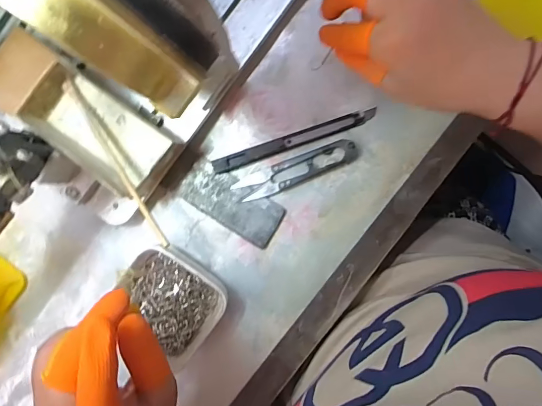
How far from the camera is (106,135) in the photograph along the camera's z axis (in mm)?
317

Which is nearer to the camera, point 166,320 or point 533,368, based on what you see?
point 533,368

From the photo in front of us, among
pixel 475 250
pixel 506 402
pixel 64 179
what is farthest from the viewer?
pixel 475 250

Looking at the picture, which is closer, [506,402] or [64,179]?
[506,402]

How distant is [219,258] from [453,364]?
0.194 metres

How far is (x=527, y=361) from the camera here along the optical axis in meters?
0.195

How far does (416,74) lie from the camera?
24.7 cm

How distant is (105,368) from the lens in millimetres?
197

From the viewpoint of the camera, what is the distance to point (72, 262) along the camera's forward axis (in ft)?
1.168

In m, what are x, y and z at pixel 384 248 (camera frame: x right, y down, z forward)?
(0.095, 0.038, 0.330)

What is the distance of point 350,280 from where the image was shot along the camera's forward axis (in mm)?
333

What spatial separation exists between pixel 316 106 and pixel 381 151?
0.210 feet

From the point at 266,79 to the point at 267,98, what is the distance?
0.016 m

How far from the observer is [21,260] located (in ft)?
1.173

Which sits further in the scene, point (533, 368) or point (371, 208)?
point (371, 208)

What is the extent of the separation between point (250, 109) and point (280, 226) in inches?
3.87

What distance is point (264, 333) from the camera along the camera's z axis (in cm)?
34.4

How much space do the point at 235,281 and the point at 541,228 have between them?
436 mm

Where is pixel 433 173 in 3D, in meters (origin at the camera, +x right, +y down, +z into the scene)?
(0.135, -0.025, 0.324)

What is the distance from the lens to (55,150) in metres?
0.282

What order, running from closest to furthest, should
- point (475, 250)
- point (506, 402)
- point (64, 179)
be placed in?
point (506, 402) < point (64, 179) < point (475, 250)

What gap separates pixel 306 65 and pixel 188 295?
206 mm

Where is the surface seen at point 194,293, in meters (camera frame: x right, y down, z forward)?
(-0.059, 0.072, 0.326)
